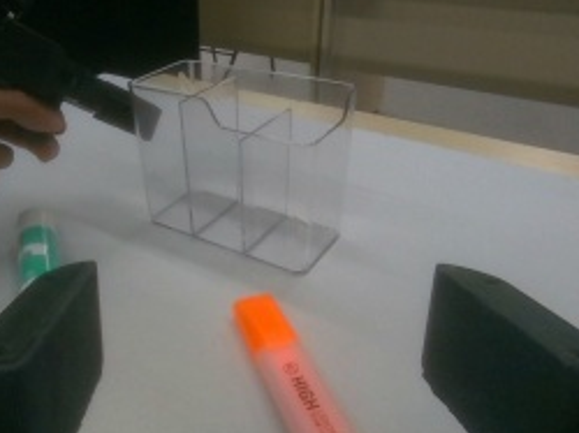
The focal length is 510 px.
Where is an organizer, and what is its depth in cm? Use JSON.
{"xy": [248, 156], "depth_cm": 28.4}
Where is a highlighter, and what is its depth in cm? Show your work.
Location: (304, 399)
Endpoints: (279, 416), (328, 389)
Size in the image = √((328 − 279)² + (416 − 389)²) = 56 px
Actual size ≈ 2.4 cm
Distance from the camera = focal length × actual size ÷ size in the image = 510 × 2.4 ÷ 56 = 21.9 cm
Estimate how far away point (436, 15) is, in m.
1.52
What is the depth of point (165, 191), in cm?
34.4
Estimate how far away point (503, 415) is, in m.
0.08
